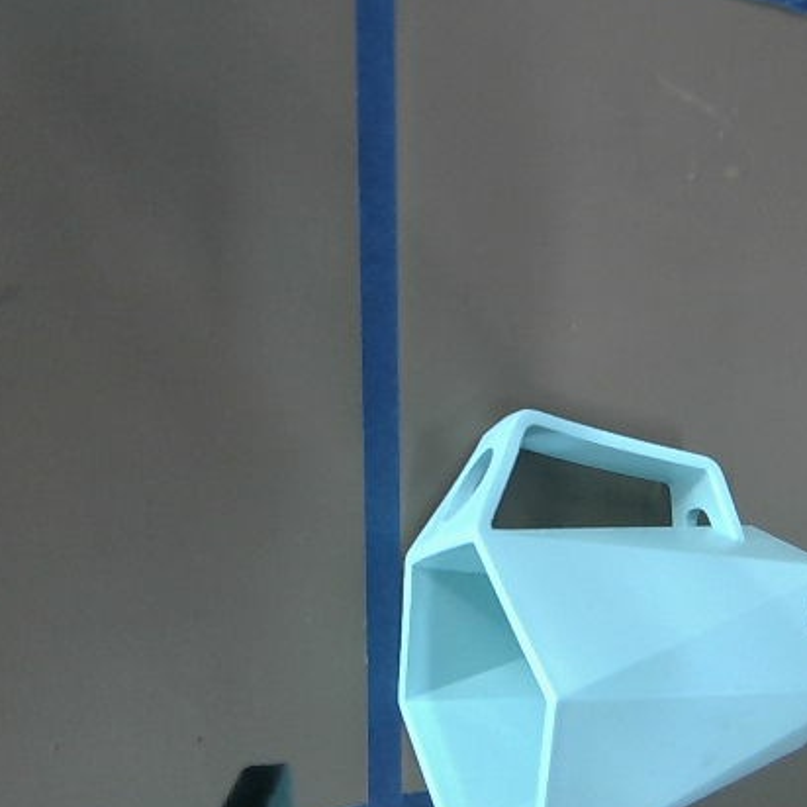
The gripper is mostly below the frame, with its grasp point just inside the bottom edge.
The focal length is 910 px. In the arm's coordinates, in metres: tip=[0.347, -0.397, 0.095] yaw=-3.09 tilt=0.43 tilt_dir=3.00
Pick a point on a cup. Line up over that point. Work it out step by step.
Cup: at (625, 670)
Spot straight below the gripper: (390, 603)
Gap right in the picture ≈ 0.030 m
Gap up in the picture ≈ 0.002 m
Picture right, in the arm's axes = (cos(yaw), sin(yaw)) = (cos(-3.09), sin(-3.09)) = (-0.999, -0.052)
Picture up, in the arm's axes = (-sin(yaw), cos(yaw)) = (0.052, -0.999)
Move = gap right × picture right + gap up × picture up = 0.030 × (-0.999, -0.052) + 0.002 × (0.052, -0.999) = (-0.030, -0.004) m
Goal = tip + move = (0.347, -0.397) + (-0.030, -0.004) = (0.317, -0.401) m
Distance to move = √((-0.030)² + (-0.004)²) = 0.030 m
Lined up to begin with (within 0.02 m)? 0.030 ≥ 0.02, so no
